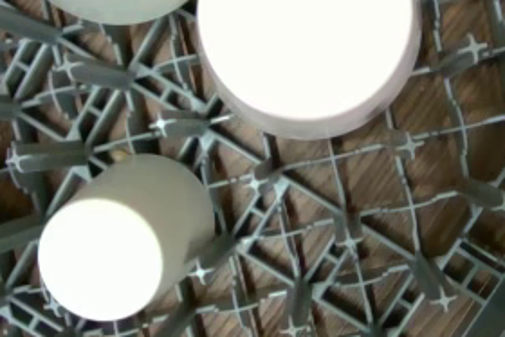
Please work out how wide the white cup at (125, 235) is. Use cm. Roughly is fine. Answer: Approx. 6 centimeters
